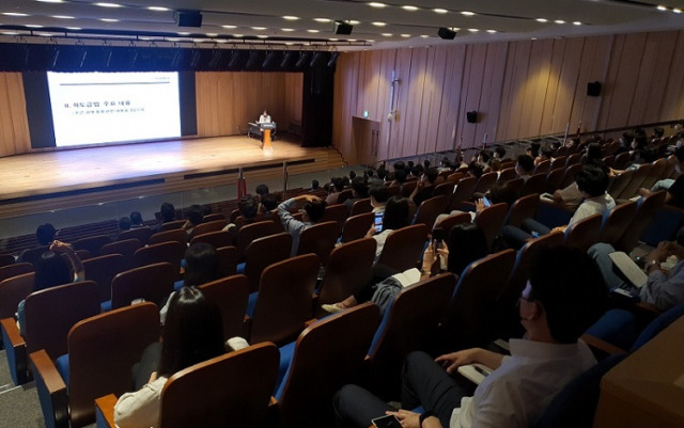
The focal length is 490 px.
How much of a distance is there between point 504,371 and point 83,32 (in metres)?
11.5

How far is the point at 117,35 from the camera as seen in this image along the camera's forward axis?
11078 mm

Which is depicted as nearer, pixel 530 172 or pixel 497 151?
pixel 530 172

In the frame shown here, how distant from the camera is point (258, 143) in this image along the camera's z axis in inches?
672

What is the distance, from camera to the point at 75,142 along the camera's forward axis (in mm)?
14172

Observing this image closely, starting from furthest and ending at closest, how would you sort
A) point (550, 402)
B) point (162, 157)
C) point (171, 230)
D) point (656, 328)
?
1. point (162, 157)
2. point (171, 230)
3. point (656, 328)
4. point (550, 402)

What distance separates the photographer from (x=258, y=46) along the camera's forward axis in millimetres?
13391

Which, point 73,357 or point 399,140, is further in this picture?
point 399,140

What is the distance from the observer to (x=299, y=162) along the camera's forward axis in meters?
15.4

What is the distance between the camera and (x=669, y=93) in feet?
29.3

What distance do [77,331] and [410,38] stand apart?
12.3 m

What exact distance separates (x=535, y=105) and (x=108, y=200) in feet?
32.9

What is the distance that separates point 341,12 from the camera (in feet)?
22.5

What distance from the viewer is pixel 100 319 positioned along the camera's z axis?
7.65 feet

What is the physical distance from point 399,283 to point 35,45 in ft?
35.6

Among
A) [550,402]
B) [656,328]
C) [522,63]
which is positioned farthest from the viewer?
[522,63]

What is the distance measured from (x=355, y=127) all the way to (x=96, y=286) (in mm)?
14020

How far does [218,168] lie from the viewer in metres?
13.1

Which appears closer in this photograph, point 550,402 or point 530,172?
point 550,402

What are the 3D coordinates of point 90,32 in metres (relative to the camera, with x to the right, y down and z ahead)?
(-5.34, -3.86, 10.35)

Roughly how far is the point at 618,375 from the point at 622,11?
25.8 ft

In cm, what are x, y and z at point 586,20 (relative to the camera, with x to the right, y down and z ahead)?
(410, -325, 818)

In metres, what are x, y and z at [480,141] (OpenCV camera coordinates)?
(3.51, -1.84, 12.37)
